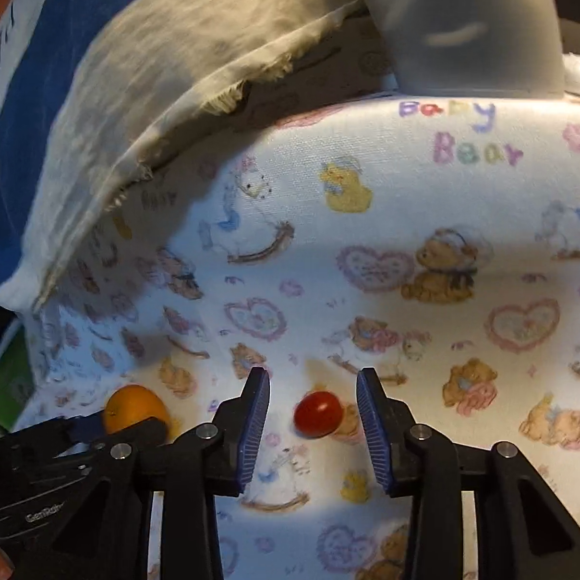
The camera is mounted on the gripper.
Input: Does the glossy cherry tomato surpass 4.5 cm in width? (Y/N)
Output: N
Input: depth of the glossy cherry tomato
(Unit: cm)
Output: The glossy cherry tomato is at a depth of 14.7 cm.
